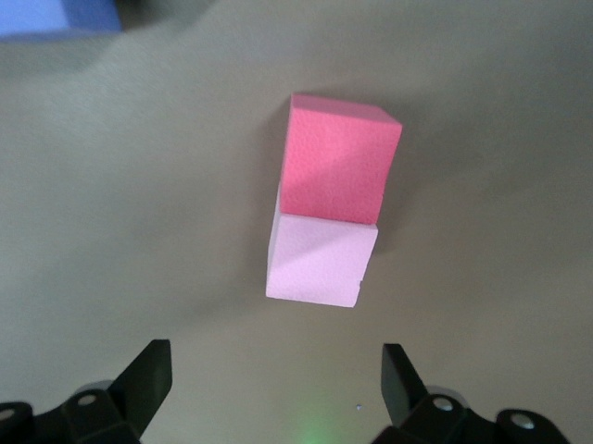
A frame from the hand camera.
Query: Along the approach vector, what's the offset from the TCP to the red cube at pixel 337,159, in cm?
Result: The red cube at pixel 337,159: 4.0 cm.
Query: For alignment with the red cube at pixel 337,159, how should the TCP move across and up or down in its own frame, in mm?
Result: Go 31 mm to the right and 95 mm up.
